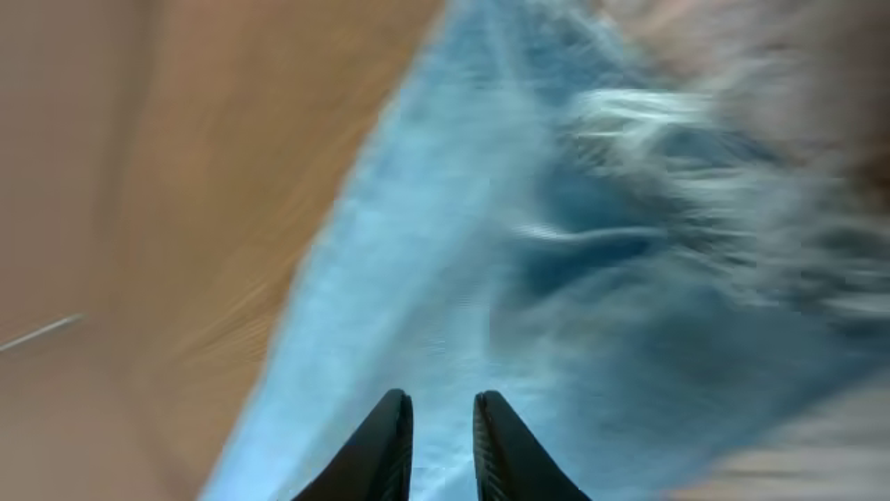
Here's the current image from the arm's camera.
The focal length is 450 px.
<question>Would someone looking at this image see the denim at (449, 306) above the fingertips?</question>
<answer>yes</answer>
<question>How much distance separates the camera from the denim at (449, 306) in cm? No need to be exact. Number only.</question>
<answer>17</answer>
